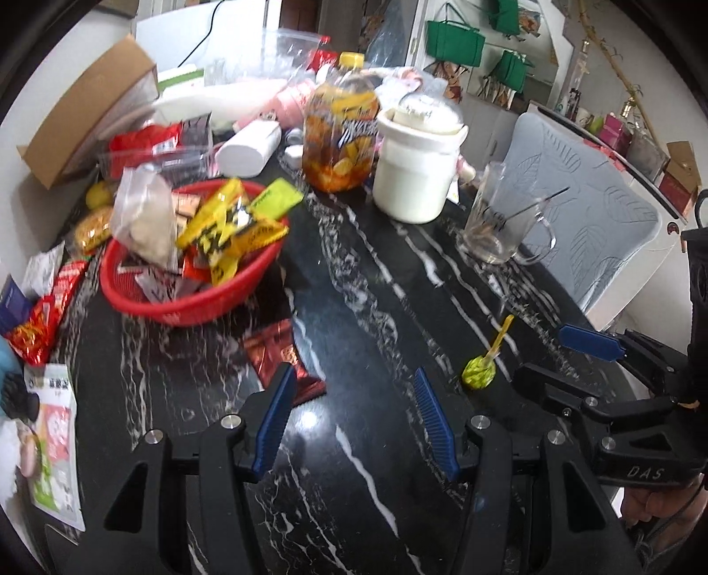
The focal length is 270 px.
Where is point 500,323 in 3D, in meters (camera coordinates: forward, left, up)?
(0.250, -0.152, -0.025)

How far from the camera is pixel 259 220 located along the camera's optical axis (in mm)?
191

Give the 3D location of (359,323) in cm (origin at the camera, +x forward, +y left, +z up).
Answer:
(23.0, -0.6, -2.1)

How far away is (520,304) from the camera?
0.273 meters

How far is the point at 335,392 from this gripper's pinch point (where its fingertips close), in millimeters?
68

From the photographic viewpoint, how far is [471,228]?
0.999 ft

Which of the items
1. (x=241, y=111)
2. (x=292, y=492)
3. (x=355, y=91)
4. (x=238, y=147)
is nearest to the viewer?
(x=292, y=492)

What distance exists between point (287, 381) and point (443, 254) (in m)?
0.258

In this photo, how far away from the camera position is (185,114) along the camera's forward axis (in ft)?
1.241

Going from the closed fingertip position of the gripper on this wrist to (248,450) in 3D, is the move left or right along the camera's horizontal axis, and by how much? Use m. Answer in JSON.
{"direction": "left", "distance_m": 0.030}

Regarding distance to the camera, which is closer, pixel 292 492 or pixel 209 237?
pixel 292 492

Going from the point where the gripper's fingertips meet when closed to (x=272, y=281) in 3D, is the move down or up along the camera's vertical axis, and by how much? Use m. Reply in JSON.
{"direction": "up", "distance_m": 0.051}

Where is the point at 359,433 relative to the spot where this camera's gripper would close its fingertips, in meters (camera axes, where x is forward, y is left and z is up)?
(0.041, -0.005, -0.057)

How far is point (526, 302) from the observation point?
278 millimetres

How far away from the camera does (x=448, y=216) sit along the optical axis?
36.9 centimetres

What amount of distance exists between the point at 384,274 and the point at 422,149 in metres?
0.136

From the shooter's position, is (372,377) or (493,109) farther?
(493,109)

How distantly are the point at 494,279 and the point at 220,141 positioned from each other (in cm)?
57.4

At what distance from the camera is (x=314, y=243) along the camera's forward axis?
28.9cm

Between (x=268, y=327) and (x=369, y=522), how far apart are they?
0.163 m

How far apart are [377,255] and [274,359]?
0.160 meters

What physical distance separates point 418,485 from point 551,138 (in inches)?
29.67

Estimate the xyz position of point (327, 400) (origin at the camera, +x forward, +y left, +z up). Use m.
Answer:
(0.185, 0.018, -0.072)

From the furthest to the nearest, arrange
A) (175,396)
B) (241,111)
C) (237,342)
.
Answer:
1. (241,111)
2. (237,342)
3. (175,396)

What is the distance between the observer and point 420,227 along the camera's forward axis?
337mm

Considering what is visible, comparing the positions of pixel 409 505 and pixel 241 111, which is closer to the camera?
pixel 409 505

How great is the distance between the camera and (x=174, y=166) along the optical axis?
12.58 inches
